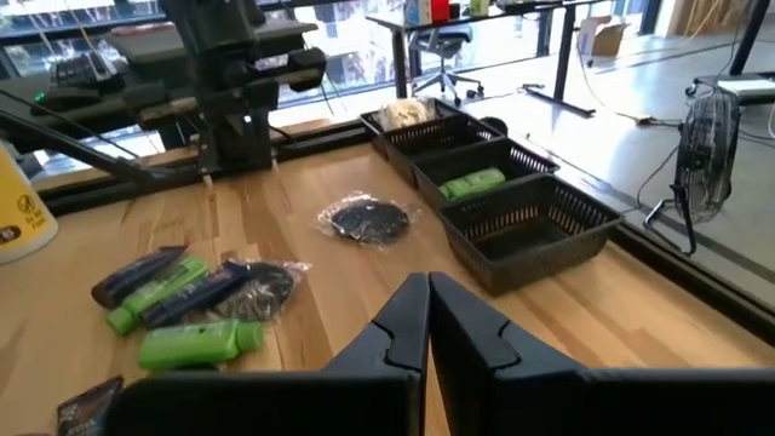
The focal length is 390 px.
> Write the position of the black disc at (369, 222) relative to the camera as x, y, z, in inches, using the axes x right, y down, z forward.
-1.3, 0.2, 19.4
